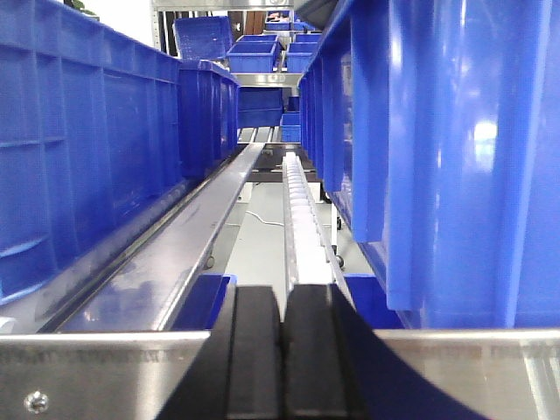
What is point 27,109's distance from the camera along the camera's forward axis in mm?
243

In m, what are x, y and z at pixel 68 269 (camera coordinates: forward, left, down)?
(0.287, 0.139, 0.049)

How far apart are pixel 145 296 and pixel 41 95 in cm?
13.1

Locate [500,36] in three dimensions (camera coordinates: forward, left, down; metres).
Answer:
(0.163, -0.082, -0.060)

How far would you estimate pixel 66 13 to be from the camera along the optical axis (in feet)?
0.856

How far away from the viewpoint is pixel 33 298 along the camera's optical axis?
251mm

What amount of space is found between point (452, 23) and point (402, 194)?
76 millimetres

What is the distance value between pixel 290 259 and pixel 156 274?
102mm

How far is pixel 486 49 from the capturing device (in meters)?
0.165

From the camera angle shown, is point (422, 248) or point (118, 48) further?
point (118, 48)

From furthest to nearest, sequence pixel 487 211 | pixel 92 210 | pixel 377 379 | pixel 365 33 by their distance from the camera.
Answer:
1. pixel 92 210
2. pixel 365 33
3. pixel 487 211
4. pixel 377 379

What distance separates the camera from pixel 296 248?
13.90 inches

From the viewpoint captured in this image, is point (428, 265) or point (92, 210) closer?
point (428, 265)

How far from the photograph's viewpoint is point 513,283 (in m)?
0.181

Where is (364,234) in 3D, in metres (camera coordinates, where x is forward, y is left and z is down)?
(0.286, -0.055, 0.026)

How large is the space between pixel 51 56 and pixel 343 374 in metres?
0.265

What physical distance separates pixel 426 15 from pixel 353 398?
0.158 meters

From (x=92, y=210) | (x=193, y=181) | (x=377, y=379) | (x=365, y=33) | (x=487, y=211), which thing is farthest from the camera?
(x=193, y=181)

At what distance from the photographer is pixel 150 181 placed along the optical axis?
0.469 m

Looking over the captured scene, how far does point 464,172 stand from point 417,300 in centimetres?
6.7

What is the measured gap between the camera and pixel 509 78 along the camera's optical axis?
0.546 ft

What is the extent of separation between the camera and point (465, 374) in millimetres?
183

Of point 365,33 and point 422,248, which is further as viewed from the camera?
point 365,33
